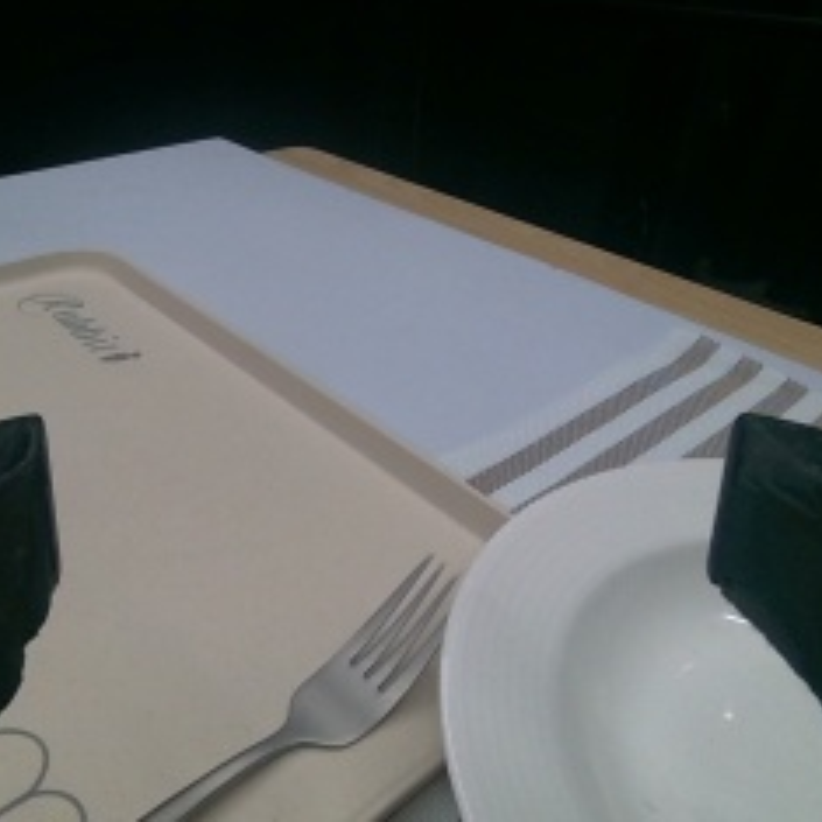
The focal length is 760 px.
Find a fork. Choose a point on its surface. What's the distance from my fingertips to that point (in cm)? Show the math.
Where the fingertips would meet: pixel (373, 460), depth ~ 11.2 cm
Fork: pixel (358, 687), depth ~ 21.7 cm
Ahead = object depth - fingertip depth = 21.7 - 11.2 = 10.5 cm
Right of the fingertips ~ 0.4 cm
Down from the fingertips ~ 7.3 cm
Straight-line distance = sqrt(ahead**2 + right**2 + down**2) = sqrt(10.5**2 + 0.4**2 + 7.3**2) = 12.8 cm
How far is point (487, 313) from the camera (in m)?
0.427
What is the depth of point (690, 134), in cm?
148.4
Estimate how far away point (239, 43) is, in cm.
94.9
